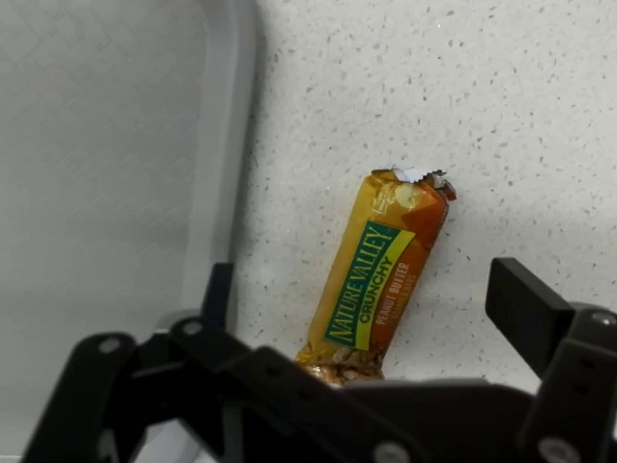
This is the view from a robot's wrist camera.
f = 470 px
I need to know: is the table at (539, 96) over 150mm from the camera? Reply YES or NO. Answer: YES
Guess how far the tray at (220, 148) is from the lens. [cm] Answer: Around 20.6cm
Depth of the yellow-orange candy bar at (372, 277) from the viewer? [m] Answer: Around 0.235m
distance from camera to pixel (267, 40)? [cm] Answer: Around 21.3cm
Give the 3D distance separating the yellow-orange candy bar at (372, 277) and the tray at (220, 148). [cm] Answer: Around 9.7cm
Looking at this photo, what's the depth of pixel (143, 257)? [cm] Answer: Around 23.2cm
